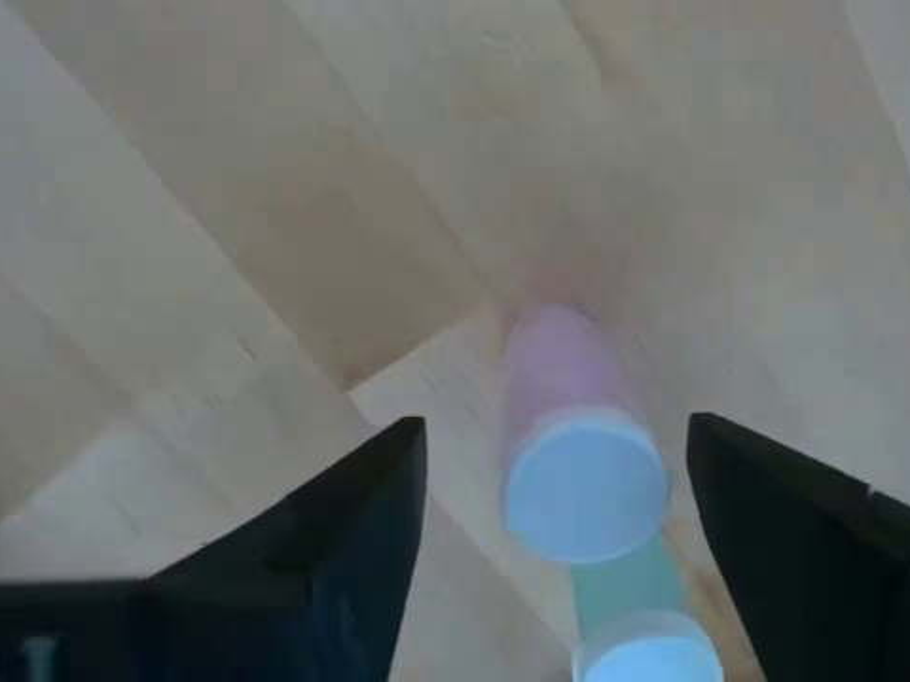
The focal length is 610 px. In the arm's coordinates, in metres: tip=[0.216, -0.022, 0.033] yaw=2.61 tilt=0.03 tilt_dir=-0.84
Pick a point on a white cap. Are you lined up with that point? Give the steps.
White cap: at (651, 646)
Where the gripper would land: (566, 441)
Offset right in the picture ≈ 0.015 m
Offset up in the picture ≈ -0.034 m
Picture right, in the arm's axes = (cos(yaw), sin(yaw)) = (cos(2.61), sin(2.61)) = (-0.862, 0.507)
Picture up, in the arm's axes = (-sin(yaw), cos(yaw)) = (-0.507, -0.862)
Move = offset right × picture right + offset up × picture up = 0.015 × (-0.862, 0.507) + (-0.034) × (-0.507, -0.862) = (0.004, 0.037) m
Target = tip + move = (0.216, -0.022) + (0.004, 0.037) = (0.220, 0.015) m
Length of the move = √(0.004² + 0.037²) = 0.037 m
Lined up (within 0.02 m)? 0.037 ≥ 0.02, so no
